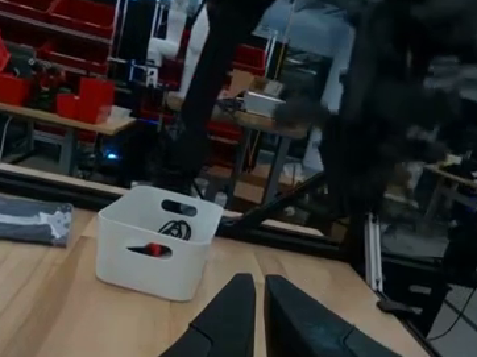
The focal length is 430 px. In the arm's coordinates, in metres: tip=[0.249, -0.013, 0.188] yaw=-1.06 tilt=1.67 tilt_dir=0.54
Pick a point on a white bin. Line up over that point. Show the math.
White bin: pixel (165, 277)
Going straight down, the gripper lands: below the picture
Offset right in the picture ≈ -0.047 m
Offset up in the picture ≈ 0.386 m
Picture right, in the arm's axes = (cos(yaw), sin(yaw)) = (cos(-1.06), sin(-1.06)) = (0.489, -0.872)
Picture up, in the arm's axes = (-sin(yaw), cos(yaw)) = (0.872, 0.489)
Move = offset right × picture right + offset up × picture up = -0.047 × (0.489, -0.872) + 0.386 × (0.872, 0.489) = (0.314, 0.230) m
New position = tip + move = (0.249, -0.013) + (0.314, 0.230) = (0.563, 0.217) m
Length of the move = √(0.314² + 0.230²) = 0.389 m
Already lined up (within 0.02 m)? 0.389 ≥ 0.02, so no
